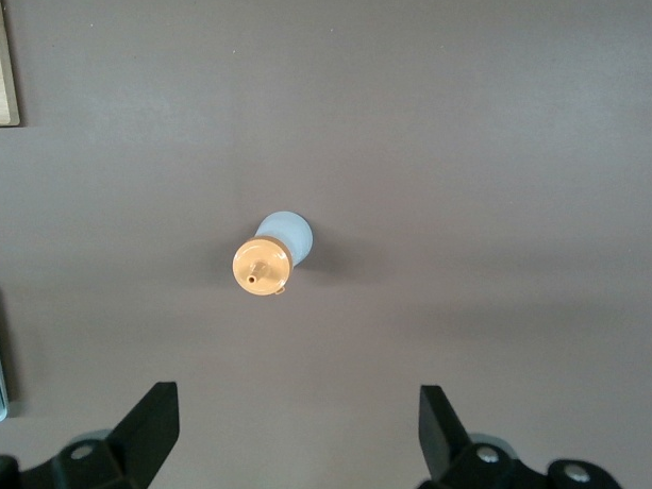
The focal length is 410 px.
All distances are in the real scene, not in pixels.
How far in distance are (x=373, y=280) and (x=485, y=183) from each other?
18.4 centimetres

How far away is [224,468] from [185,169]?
0.432 meters

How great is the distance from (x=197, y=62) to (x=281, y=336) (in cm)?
36.3

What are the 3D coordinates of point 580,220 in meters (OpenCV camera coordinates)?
(0.318, -0.030, 0.508)

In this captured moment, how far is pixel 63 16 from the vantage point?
0.493 meters

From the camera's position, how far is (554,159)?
0.497 meters

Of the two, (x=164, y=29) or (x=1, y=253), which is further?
(x=1, y=253)

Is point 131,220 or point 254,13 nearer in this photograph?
point 254,13

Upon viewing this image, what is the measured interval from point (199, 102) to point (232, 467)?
1.674 ft

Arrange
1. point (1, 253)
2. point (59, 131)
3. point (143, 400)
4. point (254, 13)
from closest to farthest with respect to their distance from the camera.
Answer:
point (143, 400) → point (254, 13) → point (59, 131) → point (1, 253)

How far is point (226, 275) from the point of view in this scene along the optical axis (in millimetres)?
545

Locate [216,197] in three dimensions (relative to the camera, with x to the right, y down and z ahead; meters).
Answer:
(-0.140, -0.060, 0.526)

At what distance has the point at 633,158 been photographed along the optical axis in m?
0.492

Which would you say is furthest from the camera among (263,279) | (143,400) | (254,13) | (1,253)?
(1,253)

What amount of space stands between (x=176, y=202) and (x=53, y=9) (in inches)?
10.55

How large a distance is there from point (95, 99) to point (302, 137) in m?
0.264

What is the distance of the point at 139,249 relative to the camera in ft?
1.785

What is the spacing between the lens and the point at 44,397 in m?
0.593

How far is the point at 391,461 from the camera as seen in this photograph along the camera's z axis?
23.02 inches

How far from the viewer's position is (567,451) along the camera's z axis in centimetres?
56.8

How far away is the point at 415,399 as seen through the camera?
1.852 ft

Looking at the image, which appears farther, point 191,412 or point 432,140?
point 191,412

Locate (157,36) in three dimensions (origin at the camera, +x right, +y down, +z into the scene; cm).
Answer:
(-20.2, -25.1, 49.3)
